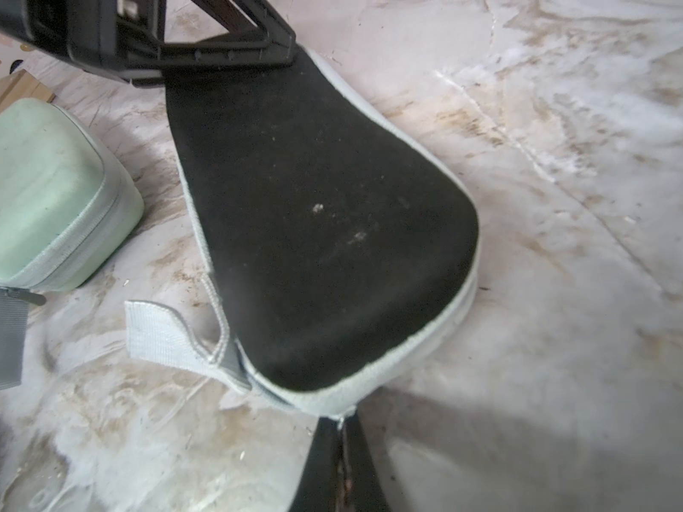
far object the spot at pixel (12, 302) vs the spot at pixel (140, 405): The spot at pixel (12, 302)
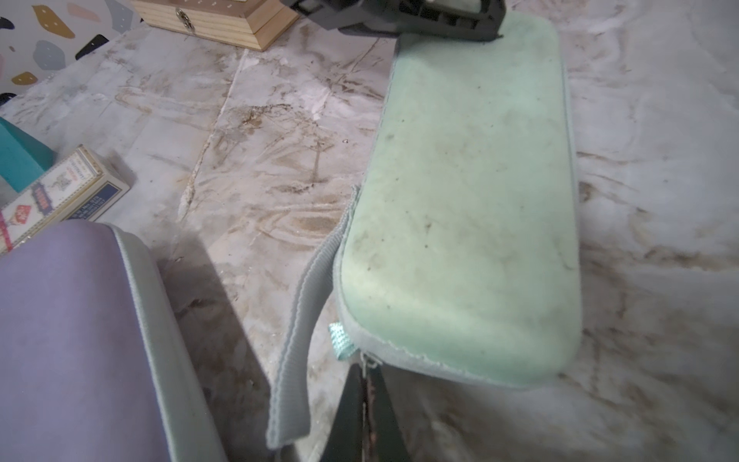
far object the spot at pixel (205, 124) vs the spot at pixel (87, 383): The spot at pixel (205, 124)
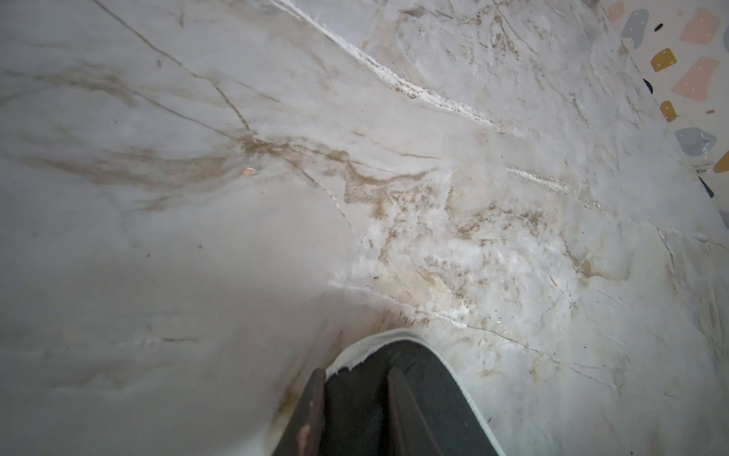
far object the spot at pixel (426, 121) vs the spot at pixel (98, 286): The spot at pixel (426, 121)
